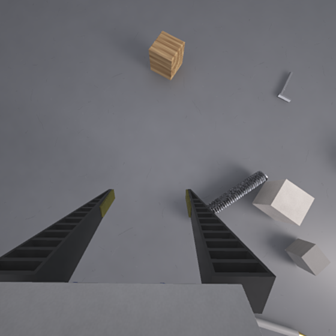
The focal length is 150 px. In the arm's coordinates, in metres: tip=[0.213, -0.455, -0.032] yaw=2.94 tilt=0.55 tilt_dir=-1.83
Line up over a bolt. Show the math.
Bolt: pixel (237, 192)
Spot straight below the gripper: (153, 194)
Error right in the image ~ 0.105 m
Error up in the image ~ 0.002 m
Image right, in the arm's axes = (cos(yaw), sin(yaw)) = (cos(2.94), sin(2.94)) = (-0.980, 0.200)
Image up, in the arm's axes = (-sin(yaw), cos(yaw)) = (-0.200, -0.980)
Move = error right * image right + error up * image up = 0.105 * (-0.980, 0.200) + 0.002 * (-0.200, -0.980) = (-0.103, 0.019) m
Goal = tip + move = (0.213, -0.455) + (-0.103, 0.019) = (0.110, -0.436) m
Distance to move = sqrt((-0.103)**2 + 0.019**2) = 0.105 m
Lined up before the move (within 0.02 m)? 0.105 >= 0.02, so no
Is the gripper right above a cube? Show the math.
Cube: pixel (283, 201)
Spot straight below the gripper: (153, 194)
Error right in the image ~ 0.147 m
Error up in the image ~ -0.008 m
Image right, in the arm's axes = (cos(yaw), sin(yaw)) = (cos(2.94), sin(2.94)) = (-0.980, 0.200)
Image up, in the arm's axes = (-sin(yaw), cos(yaw)) = (-0.200, -0.980)
Move = error right * image right + error up * image up = 0.147 * (-0.980, 0.200) + (-0.008) * (-0.200, -0.980) = (-0.142, 0.037) m
Goal = tip + move = (0.213, -0.455) + (-0.142, 0.037) = (0.071, -0.418) m
Distance to move = sqrt((-0.142)**2 + 0.037**2) = 0.147 m
Lined up (within 0.02 m)? 0.147 >= 0.02, so no
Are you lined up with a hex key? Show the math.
Hex key: pixel (284, 88)
Spot straight below the gripper: (153, 194)
Error right in the image ~ 0.196 m
Error up in the image ~ 0.160 m
Image right, in the arm's axes = (cos(yaw), sin(yaw)) = (cos(2.94), sin(2.94)) = (-0.980, 0.200)
Image up, in the arm's axes = (-sin(yaw), cos(yaw)) = (-0.200, -0.980)
Move = error right * image right + error up * image up = 0.196 * (-0.980, 0.200) + 0.160 * (-0.200, -0.980) = (-0.224, -0.118) m
Goal = tip + move = (0.213, -0.455) + (-0.224, -0.118) = (-0.011, -0.573) m
Distance to move = sqrt((-0.224)**2 + (-0.118)**2) = 0.253 m
Lined up (within 0.02 m)? 0.253 >= 0.02, so no
